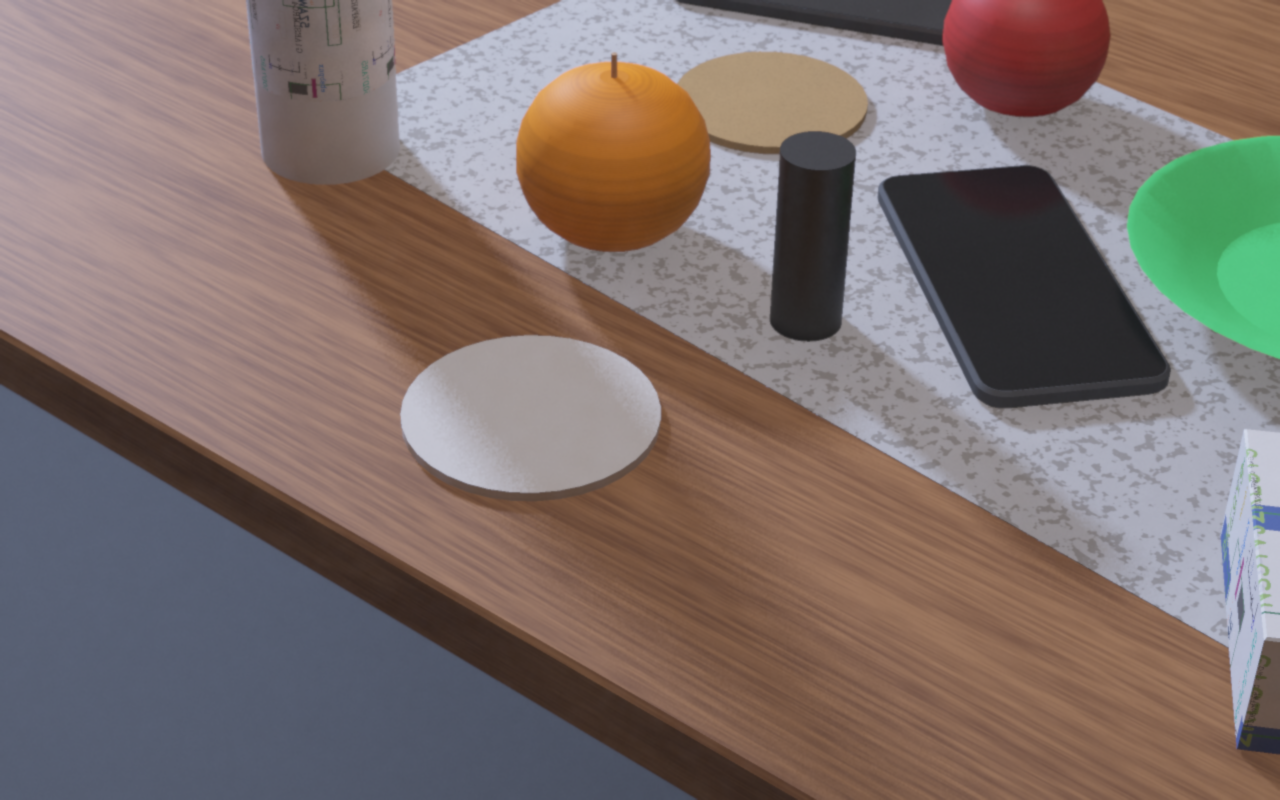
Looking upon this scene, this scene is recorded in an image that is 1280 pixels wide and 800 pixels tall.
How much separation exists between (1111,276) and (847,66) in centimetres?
20.7

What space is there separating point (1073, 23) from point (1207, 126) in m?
0.089

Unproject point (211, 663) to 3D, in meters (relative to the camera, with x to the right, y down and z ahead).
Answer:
(-0.318, 0.196, 1.664)

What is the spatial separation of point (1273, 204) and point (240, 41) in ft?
1.559

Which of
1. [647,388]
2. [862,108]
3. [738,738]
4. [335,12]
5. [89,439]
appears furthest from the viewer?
[89,439]

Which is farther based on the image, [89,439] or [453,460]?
[89,439]

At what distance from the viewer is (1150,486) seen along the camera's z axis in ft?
2.616

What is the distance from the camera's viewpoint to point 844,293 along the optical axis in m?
0.892

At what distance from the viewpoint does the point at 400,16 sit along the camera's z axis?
1077 millimetres

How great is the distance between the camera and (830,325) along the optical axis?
86.4cm

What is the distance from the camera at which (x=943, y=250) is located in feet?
2.964

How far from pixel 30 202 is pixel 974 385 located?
1.314 ft

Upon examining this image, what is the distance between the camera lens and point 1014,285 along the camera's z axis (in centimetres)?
88.4

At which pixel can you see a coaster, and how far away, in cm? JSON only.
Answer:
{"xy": [530, 418], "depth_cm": 81.8}

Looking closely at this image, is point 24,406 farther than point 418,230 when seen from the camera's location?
Yes

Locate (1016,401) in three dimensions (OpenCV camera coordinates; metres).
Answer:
(0.139, 0.001, 0.830)

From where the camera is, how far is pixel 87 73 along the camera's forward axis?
3.369ft

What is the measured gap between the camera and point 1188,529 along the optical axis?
2.555 ft
